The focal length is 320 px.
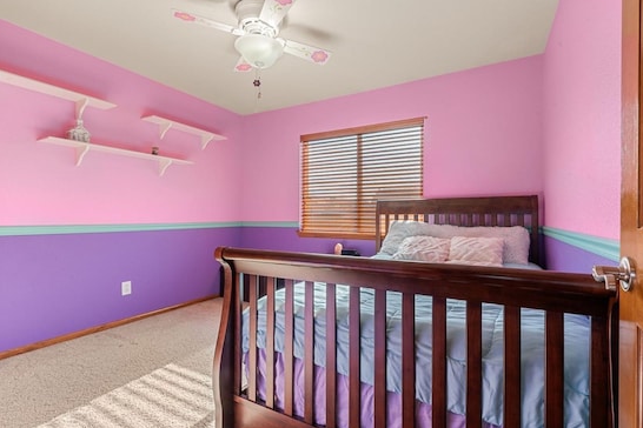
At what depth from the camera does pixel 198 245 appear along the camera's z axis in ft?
12.0

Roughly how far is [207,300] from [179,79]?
2.34 m

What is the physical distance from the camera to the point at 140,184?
122 inches

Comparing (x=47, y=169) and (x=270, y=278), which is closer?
(x=270, y=278)

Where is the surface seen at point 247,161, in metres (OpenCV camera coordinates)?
(-0.92, -0.66, 4.12)

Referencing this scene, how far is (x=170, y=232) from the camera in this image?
337 cm

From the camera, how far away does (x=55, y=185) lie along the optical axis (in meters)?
2.55

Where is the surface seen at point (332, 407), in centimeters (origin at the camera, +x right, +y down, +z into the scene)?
(4, 71, 119)

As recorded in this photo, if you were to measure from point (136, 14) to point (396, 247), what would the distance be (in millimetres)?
2378

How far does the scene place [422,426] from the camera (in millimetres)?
1037

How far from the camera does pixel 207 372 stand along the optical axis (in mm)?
2097

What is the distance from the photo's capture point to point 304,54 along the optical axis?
2.01 meters

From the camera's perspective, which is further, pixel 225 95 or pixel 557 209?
pixel 225 95

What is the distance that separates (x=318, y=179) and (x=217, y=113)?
1401mm

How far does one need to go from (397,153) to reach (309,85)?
1.09 meters

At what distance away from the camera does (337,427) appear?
1194mm

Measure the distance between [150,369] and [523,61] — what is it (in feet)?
11.6

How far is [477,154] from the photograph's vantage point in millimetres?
2720

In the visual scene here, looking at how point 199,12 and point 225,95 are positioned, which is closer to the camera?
point 199,12

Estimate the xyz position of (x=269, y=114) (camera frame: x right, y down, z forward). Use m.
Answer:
(-0.62, -1.21, 3.93)

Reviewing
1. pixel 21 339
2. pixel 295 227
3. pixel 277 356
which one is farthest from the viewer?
pixel 295 227

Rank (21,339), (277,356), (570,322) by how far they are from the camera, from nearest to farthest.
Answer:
(570,322) → (277,356) → (21,339)

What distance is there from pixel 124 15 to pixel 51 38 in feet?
2.60
